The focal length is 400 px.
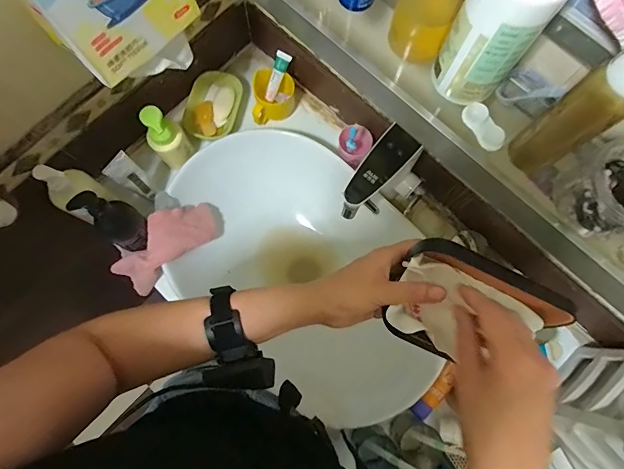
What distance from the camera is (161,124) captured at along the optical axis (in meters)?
0.701

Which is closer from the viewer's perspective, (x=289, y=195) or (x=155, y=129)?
(x=155, y=129)

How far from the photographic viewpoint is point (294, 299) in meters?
0.393

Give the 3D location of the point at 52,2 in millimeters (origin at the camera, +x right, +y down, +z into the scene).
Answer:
(-257, -229, 395)

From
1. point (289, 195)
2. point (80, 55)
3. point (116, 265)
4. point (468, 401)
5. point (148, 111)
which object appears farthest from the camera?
point (289, 195)

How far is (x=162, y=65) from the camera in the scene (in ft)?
1.829

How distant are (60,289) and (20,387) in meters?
0.498

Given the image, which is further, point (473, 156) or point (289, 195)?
point (289, 195)

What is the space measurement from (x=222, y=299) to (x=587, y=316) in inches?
28.25

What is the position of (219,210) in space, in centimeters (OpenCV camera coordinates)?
(-18.9, -4.8, 81.1)

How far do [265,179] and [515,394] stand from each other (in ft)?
2.044

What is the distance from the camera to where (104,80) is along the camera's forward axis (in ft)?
1.654

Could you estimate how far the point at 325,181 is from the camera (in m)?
0.837

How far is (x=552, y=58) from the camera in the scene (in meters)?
0.414

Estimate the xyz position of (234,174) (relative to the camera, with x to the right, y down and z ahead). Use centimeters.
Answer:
(-15.2, -11.7, 78.2)

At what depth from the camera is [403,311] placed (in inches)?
15.59

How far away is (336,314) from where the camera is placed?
39.0 cm

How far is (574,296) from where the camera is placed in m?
0.778

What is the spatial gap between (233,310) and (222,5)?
0.590 m

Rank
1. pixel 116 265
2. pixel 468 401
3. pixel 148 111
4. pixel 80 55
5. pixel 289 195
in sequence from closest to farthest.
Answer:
pixel 468 401, pixel 80 55, pixel 148 111, pixel 116 265, pixel 289 195

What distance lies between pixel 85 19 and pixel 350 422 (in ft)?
2.193

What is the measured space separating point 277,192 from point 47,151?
40.6 cm
